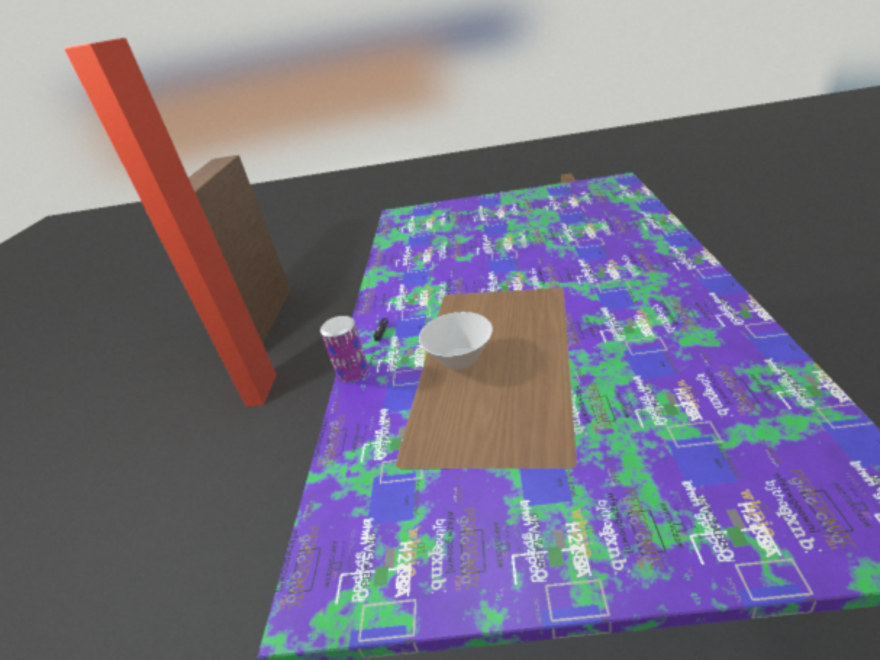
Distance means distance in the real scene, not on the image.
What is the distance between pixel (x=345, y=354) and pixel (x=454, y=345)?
222 millimeters
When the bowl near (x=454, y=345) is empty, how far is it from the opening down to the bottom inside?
63 millimeters
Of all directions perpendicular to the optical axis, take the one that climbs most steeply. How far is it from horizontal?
56°
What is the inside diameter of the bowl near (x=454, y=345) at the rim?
141 millimeters
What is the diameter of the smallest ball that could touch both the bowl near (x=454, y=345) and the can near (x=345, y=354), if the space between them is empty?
116 millimeters
